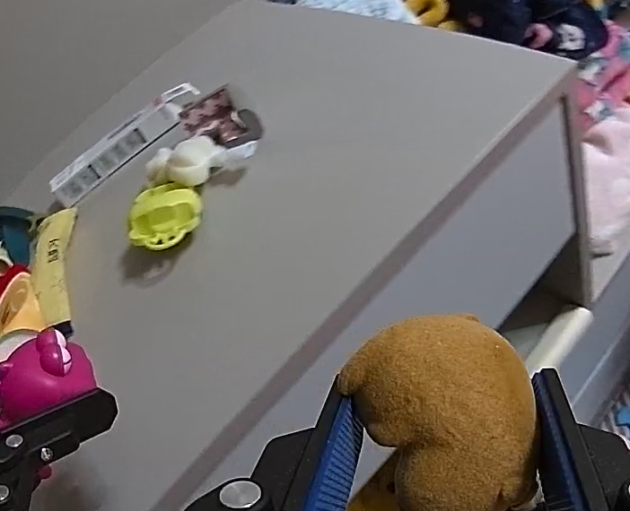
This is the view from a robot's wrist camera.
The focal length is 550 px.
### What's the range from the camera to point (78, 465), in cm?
30.3

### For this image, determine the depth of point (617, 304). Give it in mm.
634

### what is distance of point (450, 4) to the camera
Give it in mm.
579

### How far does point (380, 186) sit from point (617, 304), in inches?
18.6

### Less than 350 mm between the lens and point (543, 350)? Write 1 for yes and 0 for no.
0

